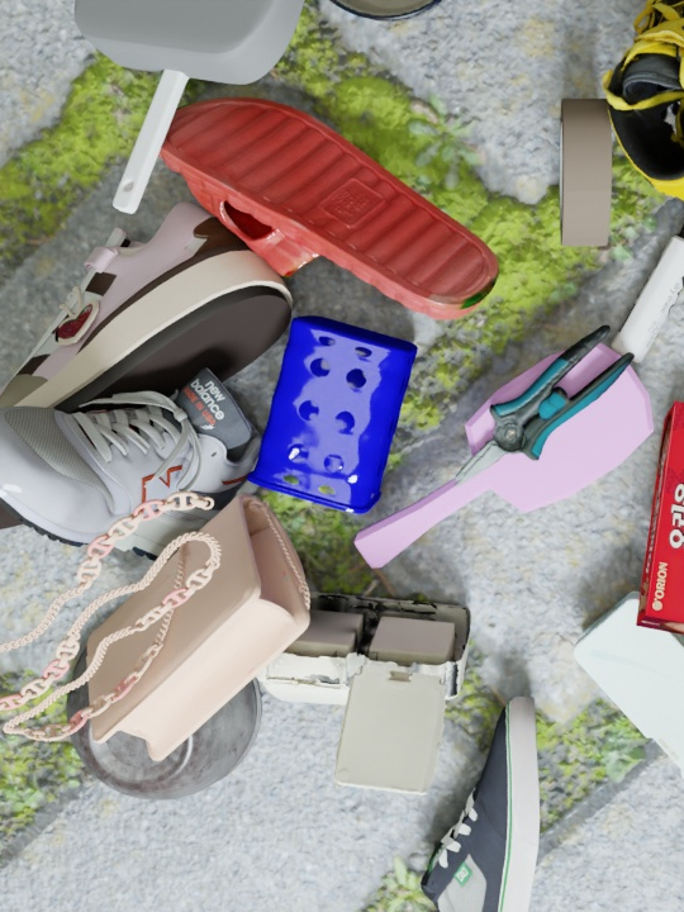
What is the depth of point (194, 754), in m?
0.812
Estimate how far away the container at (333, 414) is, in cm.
79.5
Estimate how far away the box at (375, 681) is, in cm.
78.3
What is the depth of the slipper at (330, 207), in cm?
76.8
